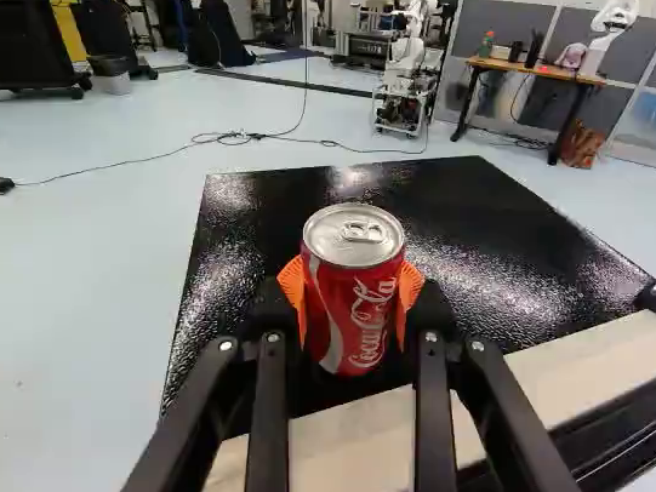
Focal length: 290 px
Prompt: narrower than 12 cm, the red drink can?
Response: Yes

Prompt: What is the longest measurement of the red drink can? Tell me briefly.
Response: The longest visible dimension of the red drink can is 11.5 cm.

